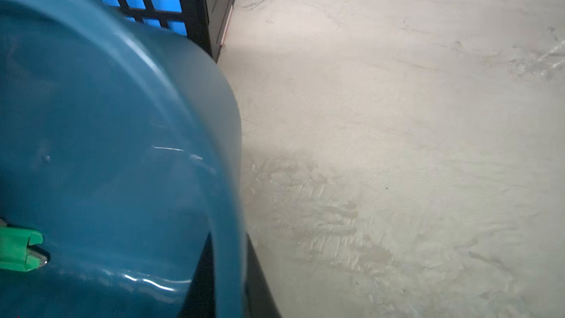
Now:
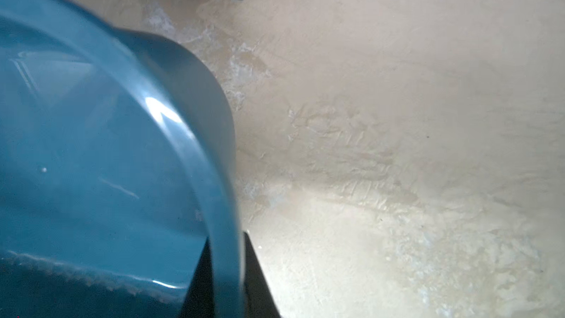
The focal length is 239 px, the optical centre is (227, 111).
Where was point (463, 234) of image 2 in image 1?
[451, 300]
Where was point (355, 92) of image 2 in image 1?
[312, 147]
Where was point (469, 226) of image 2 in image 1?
[454, 288]
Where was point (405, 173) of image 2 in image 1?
[372, 226]
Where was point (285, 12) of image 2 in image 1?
[246, 86]
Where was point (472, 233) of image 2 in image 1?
[461, 298]
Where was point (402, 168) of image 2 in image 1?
[368, 222]
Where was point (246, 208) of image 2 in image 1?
hidden
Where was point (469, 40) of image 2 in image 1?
[401, 105]
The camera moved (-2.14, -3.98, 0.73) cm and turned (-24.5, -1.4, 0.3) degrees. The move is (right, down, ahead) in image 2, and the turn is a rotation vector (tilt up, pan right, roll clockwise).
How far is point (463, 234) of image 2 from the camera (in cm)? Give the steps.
Match in image 1: (451, 300)
Lens distortion: small, but non-square pixels can throw off triangulation
Depth by eye ~ 15.5 cm
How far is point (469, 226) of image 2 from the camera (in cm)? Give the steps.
Match in image 1: (454, 288)
Lens distortion: small, but non-square pixels can throw off triangulation
Depth by eye ~ 15.5 cm
